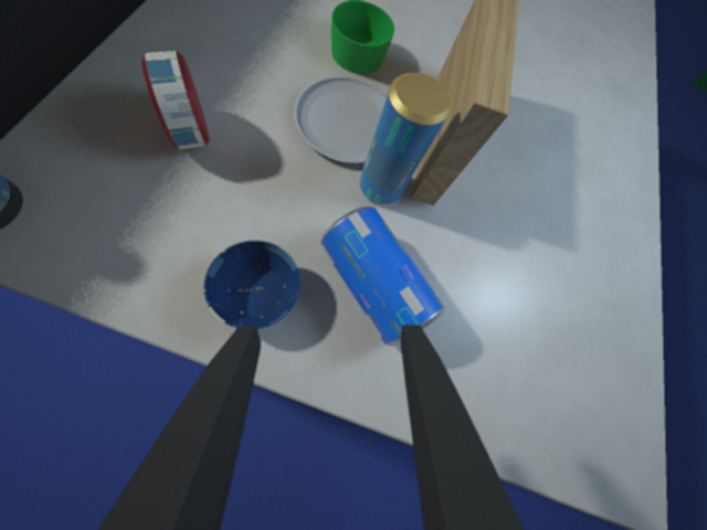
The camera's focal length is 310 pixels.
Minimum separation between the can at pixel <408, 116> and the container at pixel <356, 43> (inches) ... 5.8 inches
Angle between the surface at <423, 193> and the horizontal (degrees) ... 90 deg
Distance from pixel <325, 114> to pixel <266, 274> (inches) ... 8.7 inches
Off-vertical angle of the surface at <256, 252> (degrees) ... 25 deg
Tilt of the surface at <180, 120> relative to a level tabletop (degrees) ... 67 deg
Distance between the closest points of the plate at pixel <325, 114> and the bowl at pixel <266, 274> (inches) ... 5.3 inches
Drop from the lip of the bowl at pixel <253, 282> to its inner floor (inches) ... 1.2 inches
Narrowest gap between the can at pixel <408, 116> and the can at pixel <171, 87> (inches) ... 6.4 inches
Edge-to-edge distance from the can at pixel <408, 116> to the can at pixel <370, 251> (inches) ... 1.2 inches
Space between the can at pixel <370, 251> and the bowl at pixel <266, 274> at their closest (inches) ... 1.2 inches
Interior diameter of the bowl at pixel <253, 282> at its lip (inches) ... 3.1 inches
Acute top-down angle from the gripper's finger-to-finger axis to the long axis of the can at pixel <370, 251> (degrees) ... 57 deg
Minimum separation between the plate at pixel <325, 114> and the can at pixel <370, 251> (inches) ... 3.1 inches
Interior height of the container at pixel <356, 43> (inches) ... 1.6 inches
